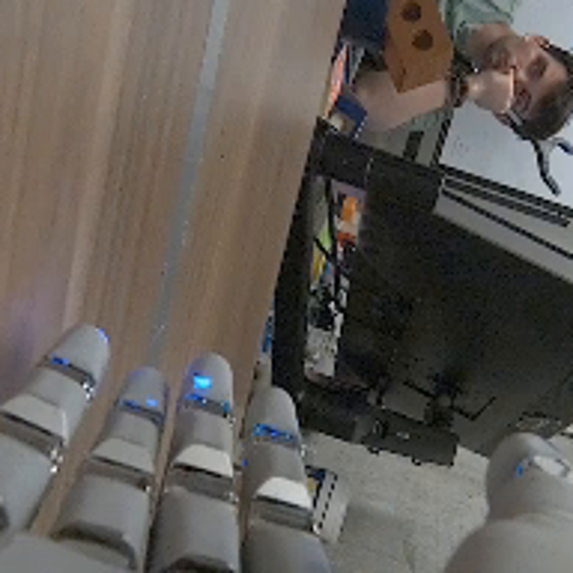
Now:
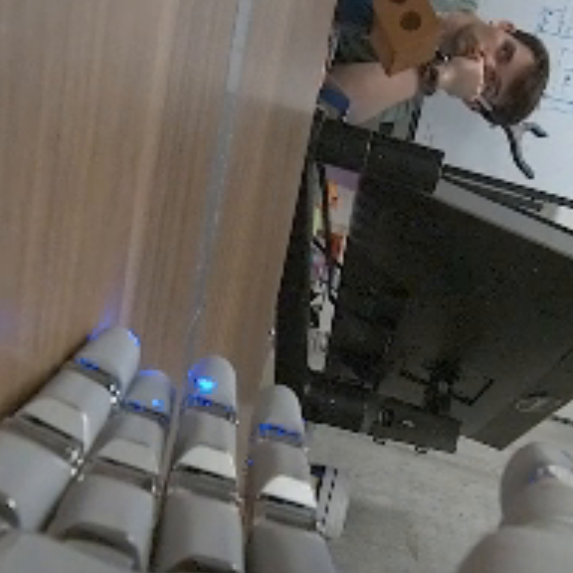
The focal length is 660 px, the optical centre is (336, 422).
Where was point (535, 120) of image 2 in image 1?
[565, 136]
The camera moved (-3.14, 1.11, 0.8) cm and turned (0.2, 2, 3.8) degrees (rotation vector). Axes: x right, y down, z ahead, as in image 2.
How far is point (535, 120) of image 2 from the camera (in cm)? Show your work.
Same point in image 1: (565, 136)
Lens distortion: small, but non-square pixels can throw off triangulation
Depth by eye ≈ 182.4 cm
